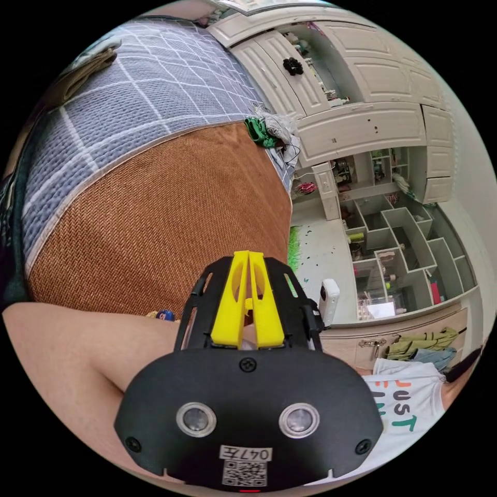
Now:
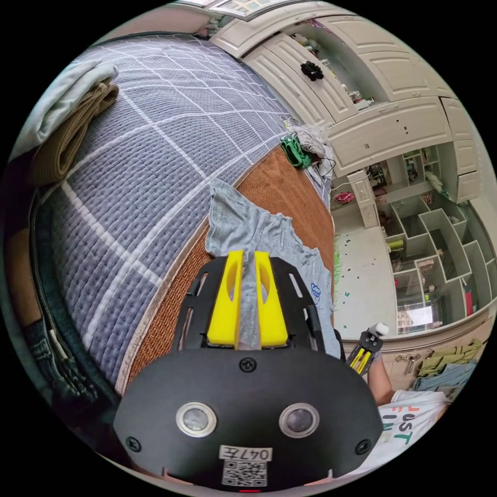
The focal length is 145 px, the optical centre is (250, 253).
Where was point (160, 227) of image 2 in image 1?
[113, 138]
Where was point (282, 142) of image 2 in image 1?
[246, 119]
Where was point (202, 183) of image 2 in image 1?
[157, 121]
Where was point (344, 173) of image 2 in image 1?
[309, 164]
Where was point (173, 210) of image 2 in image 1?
[128, 131]
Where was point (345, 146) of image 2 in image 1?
[313, 139]
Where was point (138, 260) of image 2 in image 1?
[89, 153]
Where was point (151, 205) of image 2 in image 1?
[113, 125]
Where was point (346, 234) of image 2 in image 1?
[307, 225]
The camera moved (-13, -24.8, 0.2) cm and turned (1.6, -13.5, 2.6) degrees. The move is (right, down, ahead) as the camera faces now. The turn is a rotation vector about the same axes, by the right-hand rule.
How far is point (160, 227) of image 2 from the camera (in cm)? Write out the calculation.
In image 1: (113, 138)
Lens distortion: too large to triangulate
Estimated depth ≈ 31.5 cm
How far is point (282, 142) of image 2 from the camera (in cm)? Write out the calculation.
In image 1: (246, 119)
Lens distortion: too large to triangulate
Estimated depth ≈ 101.4 cm
